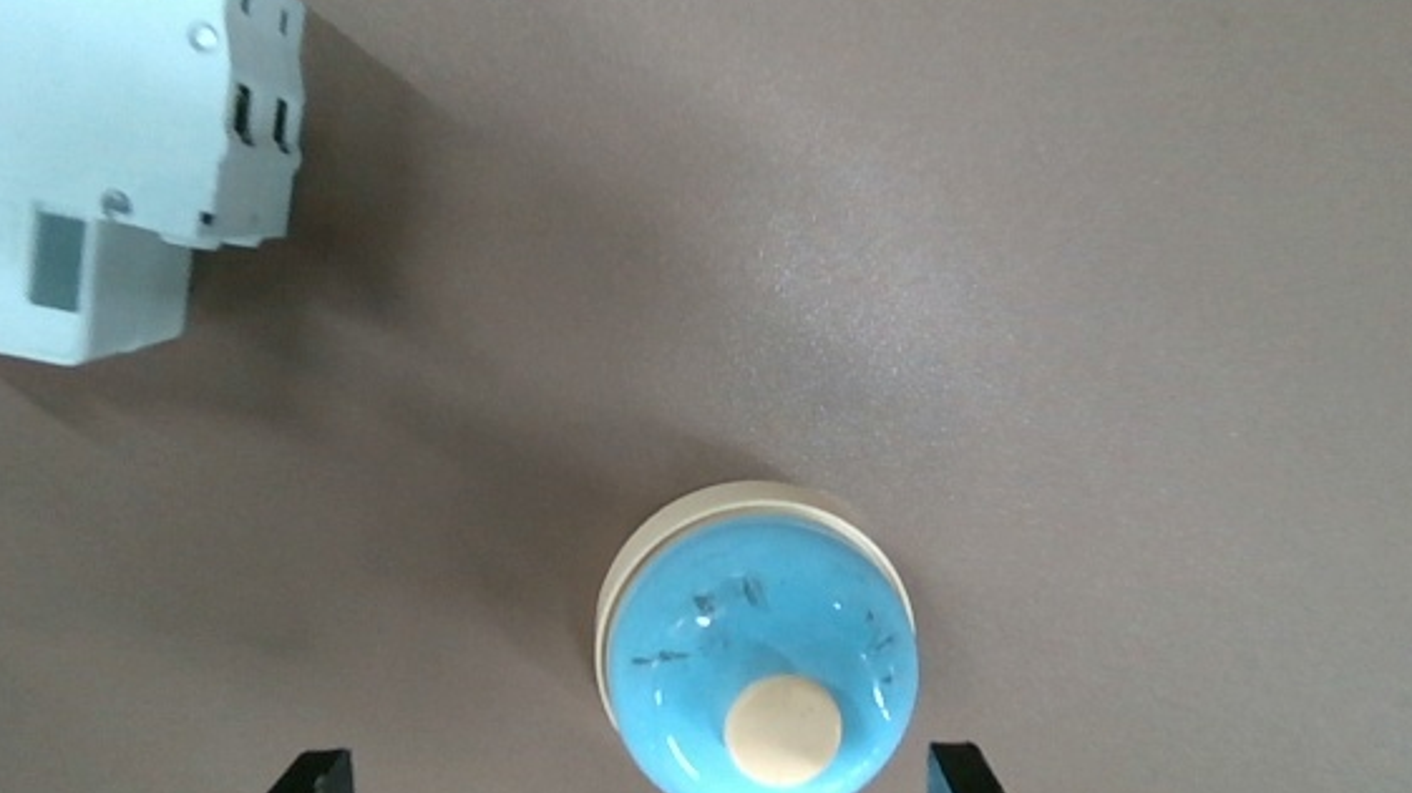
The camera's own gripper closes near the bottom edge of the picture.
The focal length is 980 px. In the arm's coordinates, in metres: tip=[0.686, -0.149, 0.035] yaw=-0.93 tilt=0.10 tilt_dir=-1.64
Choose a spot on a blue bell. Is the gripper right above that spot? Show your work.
Blue bell: pixel (763, 655)
Where the gripper would land: (639, 731)
Gap right in the image ~ 0.022 m
Gap up in the image ~ 0.017 m
Image right, in the arm's axes = (cos(yaw), sin(yaw)) = (cos(-0.93), sin(-0.93)) = (0.598, -0.802)
Image up, in the arm's axes = (-sin(yaw), cos(yaw)) = (0.802, 0.598)
Move = gap right * image right + gap up * image up = 0.022 * (0.598, -0.802) + 0.017 * (0.802, 0.598) = (0.027, -0.007) m
New position = tip + move = (0.686, -0.149) + (0.027, -0.007) = (0.713, -0.156) m
Length of the move = sqrt(0.027**2 + (-0.007)**2) = 0.028 m
Lined up (within 0.02 m)? 0.028 >= 0.02, so no
